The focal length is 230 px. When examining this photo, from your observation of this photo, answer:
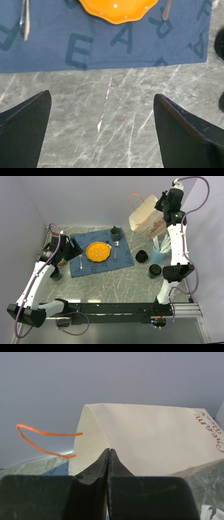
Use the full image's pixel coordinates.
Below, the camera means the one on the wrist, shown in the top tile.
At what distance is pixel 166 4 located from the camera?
17.72 inches

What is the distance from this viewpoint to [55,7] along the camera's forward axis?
35.1 cm

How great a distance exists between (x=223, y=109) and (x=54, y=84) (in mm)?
452

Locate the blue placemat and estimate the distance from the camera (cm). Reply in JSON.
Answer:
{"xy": [100, 46], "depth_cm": 40.4}

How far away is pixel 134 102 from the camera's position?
18.70 inches

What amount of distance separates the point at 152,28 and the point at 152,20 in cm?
1.5

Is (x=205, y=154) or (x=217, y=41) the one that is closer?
(x=205, y=154)

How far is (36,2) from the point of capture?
336 millimetres

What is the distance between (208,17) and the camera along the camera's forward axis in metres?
0.513

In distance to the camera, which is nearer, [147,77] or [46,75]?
[46,75]

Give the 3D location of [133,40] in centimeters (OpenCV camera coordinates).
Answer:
(4.1, -8.4, 43.4)

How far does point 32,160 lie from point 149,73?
1.252 ft

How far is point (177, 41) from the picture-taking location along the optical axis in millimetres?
486

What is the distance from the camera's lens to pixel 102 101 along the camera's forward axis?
0.438m

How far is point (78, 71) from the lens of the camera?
0.401 m

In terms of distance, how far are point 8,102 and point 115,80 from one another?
194 mm

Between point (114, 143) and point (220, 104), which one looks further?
point (220, 104)

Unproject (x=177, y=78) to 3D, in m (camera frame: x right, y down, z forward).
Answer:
(0.150, -0.013, 0.515)
